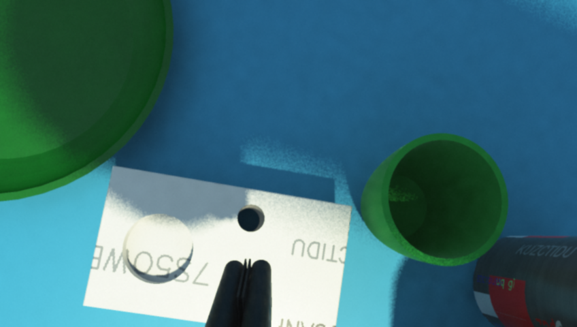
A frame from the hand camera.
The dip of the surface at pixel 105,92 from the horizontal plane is 0°.
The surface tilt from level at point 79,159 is 36°.
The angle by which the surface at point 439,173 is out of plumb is 9°.
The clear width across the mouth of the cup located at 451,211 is 0.049 m.
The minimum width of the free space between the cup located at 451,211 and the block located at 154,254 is 0.006 m.
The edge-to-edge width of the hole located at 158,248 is 0.031 m.
